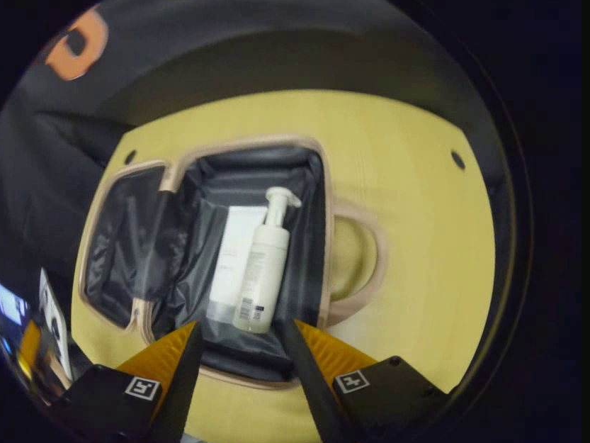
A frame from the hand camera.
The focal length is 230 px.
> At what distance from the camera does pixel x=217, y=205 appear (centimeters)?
32 cm.
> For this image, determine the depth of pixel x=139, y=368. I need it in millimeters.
65 mm.
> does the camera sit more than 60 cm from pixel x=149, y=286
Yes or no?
No.
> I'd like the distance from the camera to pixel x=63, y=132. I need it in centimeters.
30 cm.
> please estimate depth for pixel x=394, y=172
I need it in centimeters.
33 cm.
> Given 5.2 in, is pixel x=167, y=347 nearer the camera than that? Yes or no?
Yes.
